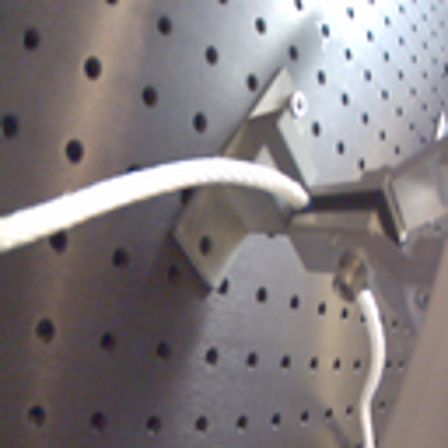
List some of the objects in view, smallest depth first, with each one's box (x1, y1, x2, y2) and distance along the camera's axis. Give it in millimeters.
1. metal pegboard: [0, 0, 448, 448], 136 mm
2. metal bracket: [175, 70, 315, 287], 154 mm

